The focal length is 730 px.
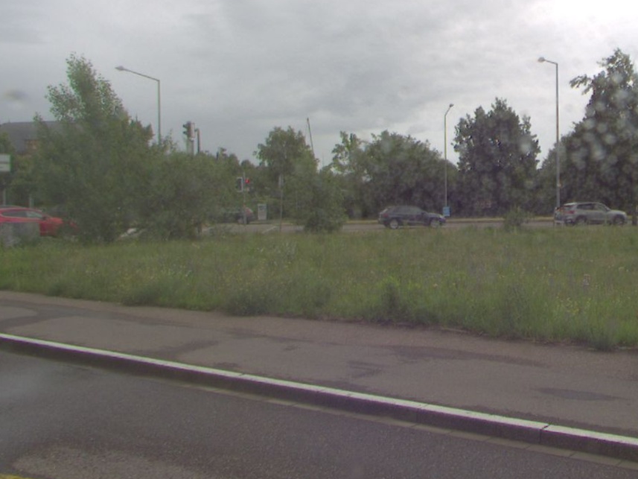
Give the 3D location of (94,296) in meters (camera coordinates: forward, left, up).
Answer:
(12.39, 3.39, -0.84)

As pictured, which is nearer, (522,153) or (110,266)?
(110,266)

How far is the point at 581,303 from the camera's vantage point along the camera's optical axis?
26.0ft

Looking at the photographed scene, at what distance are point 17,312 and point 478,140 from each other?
6121 centimetres

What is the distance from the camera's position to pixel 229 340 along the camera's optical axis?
840 centimetres

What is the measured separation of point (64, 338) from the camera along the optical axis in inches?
358

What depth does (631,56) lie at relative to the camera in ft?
139

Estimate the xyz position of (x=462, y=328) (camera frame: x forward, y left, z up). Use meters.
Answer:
(8.02, -1.60, -0.95)

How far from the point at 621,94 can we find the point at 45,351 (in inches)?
1535

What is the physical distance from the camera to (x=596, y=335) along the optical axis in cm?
682

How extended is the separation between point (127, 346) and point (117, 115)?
64.2 ft

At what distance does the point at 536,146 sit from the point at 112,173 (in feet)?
162

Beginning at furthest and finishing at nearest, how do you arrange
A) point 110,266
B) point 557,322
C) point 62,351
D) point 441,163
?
point 441,163 > point 110,266 > point 62,351 > point 557,322

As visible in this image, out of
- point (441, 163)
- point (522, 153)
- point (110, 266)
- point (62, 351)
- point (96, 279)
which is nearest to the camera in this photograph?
point (62, 351)

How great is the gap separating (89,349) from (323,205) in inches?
953

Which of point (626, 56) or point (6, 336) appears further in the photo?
point (626, 56)

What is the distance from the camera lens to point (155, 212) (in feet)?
85.6

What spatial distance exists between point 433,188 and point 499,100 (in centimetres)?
1140

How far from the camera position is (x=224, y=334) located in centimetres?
873

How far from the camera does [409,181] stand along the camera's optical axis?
2604 inches

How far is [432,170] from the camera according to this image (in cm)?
6568

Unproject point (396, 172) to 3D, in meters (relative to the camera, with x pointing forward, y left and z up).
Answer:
(67.20, -7.21, 5.96)
